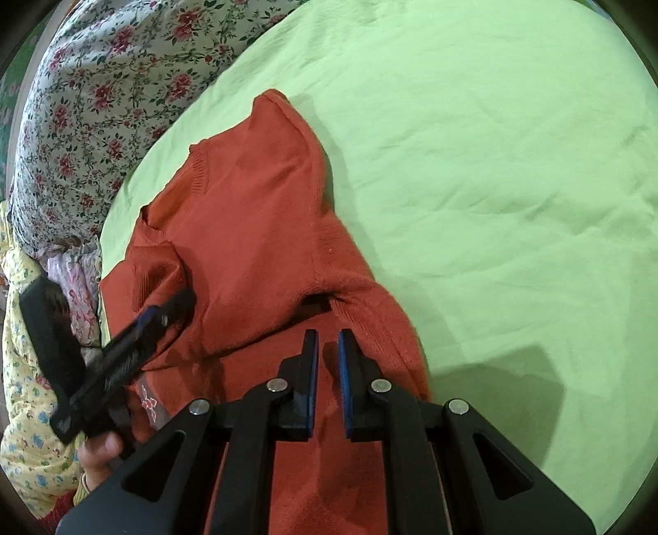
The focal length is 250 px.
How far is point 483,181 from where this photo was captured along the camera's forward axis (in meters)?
0.115

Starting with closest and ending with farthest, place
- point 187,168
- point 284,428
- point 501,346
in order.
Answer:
point 284,428
point 501,346
point 187,168

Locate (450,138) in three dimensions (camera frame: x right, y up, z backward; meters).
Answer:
(0.078, 0.082, -0.129)

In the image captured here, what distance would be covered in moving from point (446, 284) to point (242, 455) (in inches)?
4.48

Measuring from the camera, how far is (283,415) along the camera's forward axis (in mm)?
68

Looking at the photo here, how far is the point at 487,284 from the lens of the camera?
0.347 feet

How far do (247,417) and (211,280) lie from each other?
177mm

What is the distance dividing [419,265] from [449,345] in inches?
1.75

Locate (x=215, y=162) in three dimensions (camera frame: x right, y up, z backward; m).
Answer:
(-0.130, 0.126, -0.257)

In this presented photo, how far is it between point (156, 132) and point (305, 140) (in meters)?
0.343

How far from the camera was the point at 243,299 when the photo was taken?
0.180 metres

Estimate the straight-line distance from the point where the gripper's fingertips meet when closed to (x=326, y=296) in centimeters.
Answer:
2.6

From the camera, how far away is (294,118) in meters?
0.185

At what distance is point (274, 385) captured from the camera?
7.7 cm

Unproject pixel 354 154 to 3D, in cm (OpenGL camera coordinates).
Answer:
(2.0, 8.1, -16.5)

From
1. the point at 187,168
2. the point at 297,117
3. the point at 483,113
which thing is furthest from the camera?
the point at 187,168

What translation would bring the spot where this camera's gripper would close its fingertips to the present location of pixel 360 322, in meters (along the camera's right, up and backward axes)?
(0.016, 0.010, 0.003)

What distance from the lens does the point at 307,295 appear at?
0.142 metres

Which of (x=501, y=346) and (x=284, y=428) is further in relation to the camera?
(x=501, y=346)

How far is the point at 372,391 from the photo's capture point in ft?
0.243

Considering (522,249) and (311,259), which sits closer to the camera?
(522,249)

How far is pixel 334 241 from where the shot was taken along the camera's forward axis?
0.479ft

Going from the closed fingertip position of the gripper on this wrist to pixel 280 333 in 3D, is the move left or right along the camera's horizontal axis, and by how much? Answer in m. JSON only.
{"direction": "left", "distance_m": 0.033}

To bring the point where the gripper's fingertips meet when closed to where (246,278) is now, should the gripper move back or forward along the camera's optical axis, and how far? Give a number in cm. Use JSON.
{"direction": "forward", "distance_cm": 5.3}

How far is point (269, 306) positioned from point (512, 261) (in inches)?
5.90

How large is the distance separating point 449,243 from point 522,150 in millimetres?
77

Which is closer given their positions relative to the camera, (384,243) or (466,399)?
(466,399)
